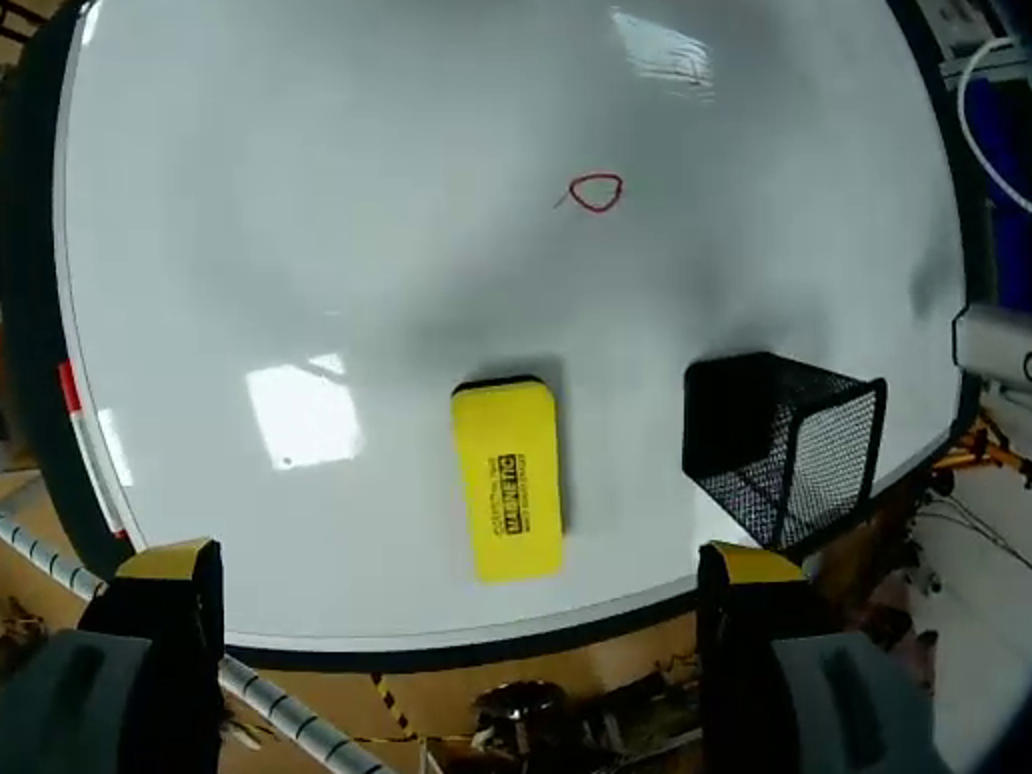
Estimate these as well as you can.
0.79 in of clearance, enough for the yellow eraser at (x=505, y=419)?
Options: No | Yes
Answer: No
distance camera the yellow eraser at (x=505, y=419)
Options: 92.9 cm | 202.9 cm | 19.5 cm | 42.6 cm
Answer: 19.5 cm
